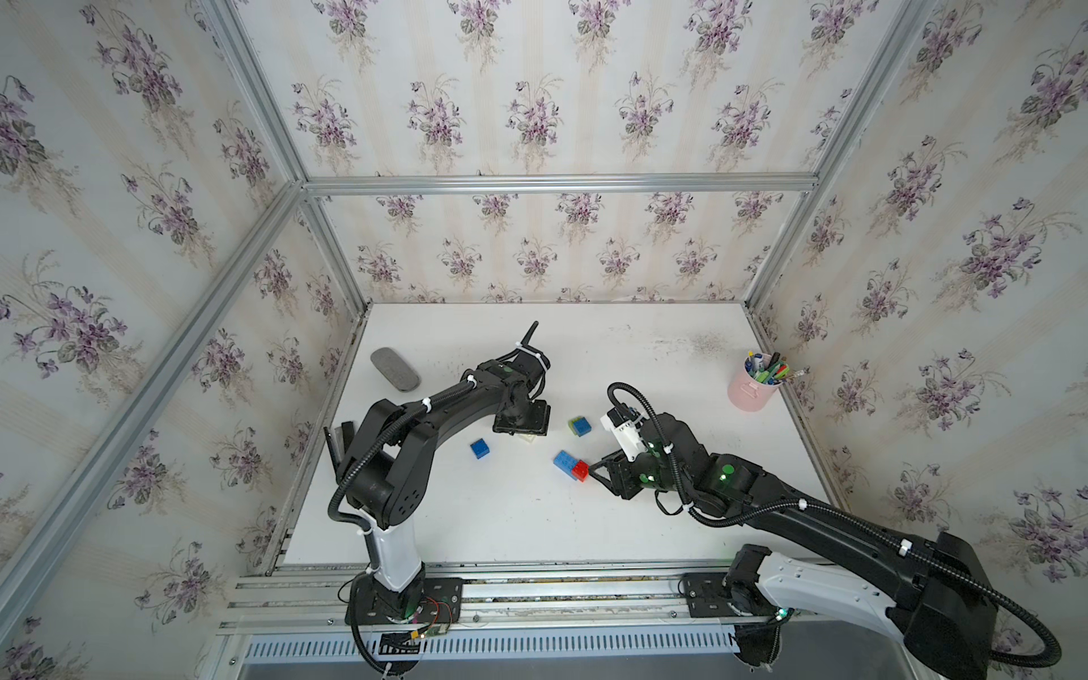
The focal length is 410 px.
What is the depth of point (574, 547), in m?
0.823
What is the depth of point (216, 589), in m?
0.716
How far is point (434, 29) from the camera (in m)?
0.768
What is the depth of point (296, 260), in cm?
93.2
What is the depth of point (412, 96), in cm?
84.4
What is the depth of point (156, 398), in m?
0.569
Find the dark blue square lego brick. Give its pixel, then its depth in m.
(582, 425), 0.931 m
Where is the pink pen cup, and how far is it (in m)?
(746, 394), 0.947 m
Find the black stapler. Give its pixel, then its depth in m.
(340, 439), 0.914 m
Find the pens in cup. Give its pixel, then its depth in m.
(761, 366), 0.964 m
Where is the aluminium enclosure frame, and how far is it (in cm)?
(103, 466), 50.4 cm
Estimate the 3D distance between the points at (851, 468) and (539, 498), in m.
0.681
